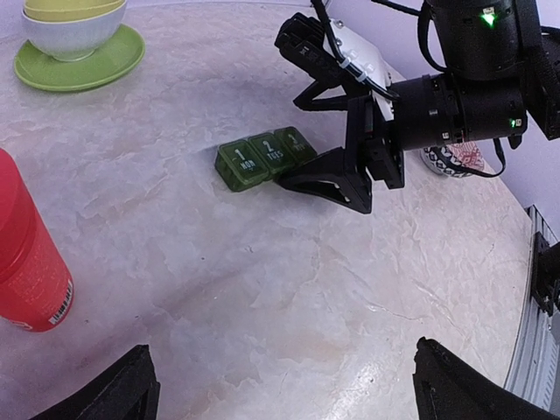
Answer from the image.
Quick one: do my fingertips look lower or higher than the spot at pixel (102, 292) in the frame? Lower.
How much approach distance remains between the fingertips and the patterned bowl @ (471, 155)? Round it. About 34 centimeters.
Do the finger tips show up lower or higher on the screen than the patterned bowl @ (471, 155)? Lower.
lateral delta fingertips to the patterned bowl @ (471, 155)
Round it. Right by 29 centimeters.
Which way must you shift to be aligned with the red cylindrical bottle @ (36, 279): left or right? Left.
